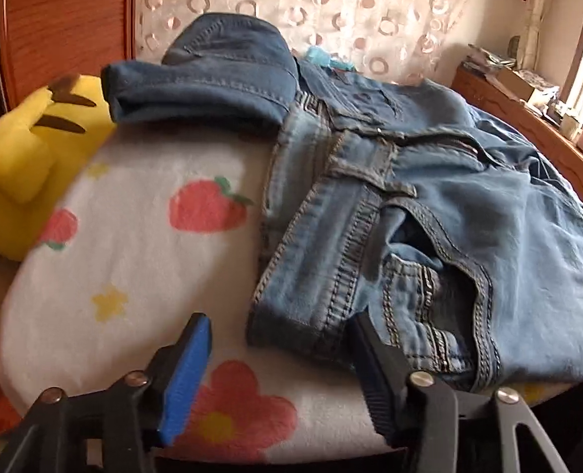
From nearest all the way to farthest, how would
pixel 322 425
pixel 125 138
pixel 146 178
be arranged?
1. pixel 322 425
2. pixel 146 178
3. pixel 125 138

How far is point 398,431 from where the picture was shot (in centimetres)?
6.1

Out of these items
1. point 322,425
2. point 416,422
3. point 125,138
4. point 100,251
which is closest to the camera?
point 416,422

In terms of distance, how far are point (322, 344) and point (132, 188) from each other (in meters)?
0.145

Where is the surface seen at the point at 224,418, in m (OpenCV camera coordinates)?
(-0.024, 0.066, 0.095)

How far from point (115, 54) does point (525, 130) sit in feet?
6.428

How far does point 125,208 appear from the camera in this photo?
15.8 centimetres

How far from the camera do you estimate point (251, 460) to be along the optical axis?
87mm

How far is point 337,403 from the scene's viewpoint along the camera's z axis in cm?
10.5

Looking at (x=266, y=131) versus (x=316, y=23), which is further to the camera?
(x=316, y=23)

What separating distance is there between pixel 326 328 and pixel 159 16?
6.922ft

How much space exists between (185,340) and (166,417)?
3.2 centimetres

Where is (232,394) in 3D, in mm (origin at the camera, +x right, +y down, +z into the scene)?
(-22, 58, 102)

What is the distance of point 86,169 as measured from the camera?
178mm

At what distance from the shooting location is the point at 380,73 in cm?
182.4

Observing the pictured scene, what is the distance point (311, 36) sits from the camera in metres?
1.663

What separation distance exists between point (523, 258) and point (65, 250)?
11.49 inches

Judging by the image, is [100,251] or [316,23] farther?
[316,23]

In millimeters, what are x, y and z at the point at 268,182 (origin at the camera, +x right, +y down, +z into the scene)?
(-13, -32, 179)

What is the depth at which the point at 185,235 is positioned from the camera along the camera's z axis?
15.2 centimetres

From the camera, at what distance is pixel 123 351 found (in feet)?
0.340

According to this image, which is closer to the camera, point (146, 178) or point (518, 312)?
point (518, 312)

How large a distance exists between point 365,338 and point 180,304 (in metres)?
0.078
